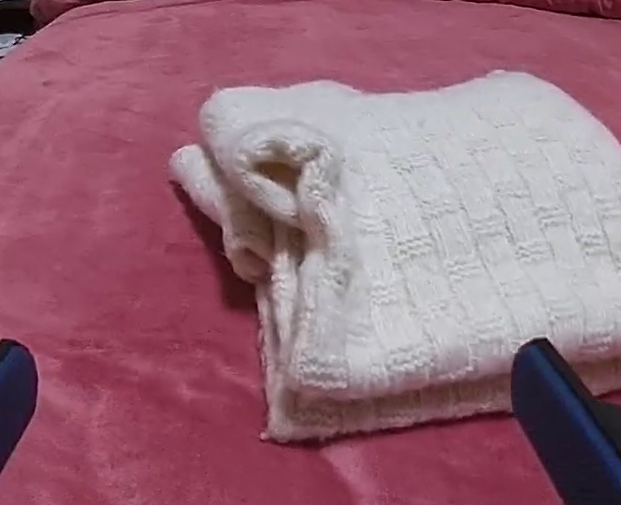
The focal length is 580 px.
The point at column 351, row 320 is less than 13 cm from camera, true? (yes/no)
no
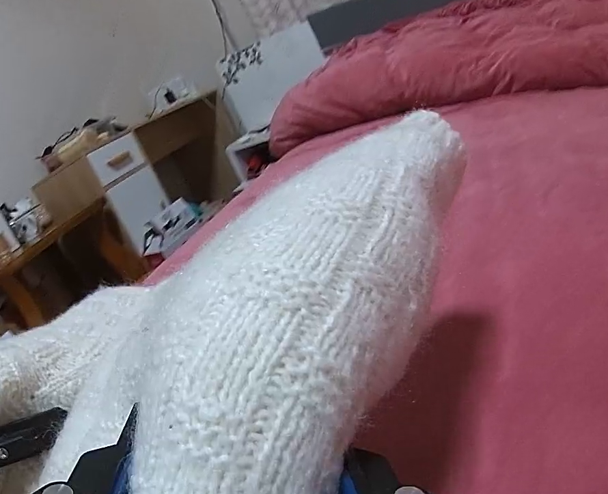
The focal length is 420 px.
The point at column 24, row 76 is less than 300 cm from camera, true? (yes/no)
yes
